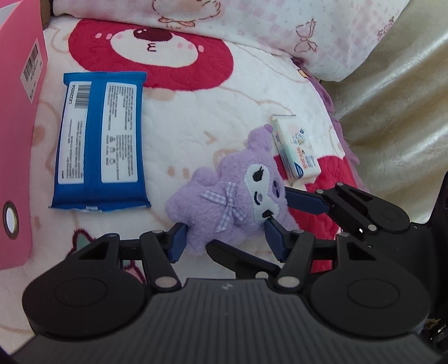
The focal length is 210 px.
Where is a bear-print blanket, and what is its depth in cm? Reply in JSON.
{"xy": [196, 118], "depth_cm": 20.5}
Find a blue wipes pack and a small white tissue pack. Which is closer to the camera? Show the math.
Blue wipes pack: at (101, 140), depth ~ 14.1 cm
Small white tissue pack: at (297, 151), depth ~ 22.9 cm
Comparison: 14.1 < 22.9
Answer: blue wipes pack
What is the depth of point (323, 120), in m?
0.30
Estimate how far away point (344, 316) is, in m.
0.04
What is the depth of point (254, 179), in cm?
15.0
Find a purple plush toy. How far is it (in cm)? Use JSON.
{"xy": [232, 196], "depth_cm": 14.1}
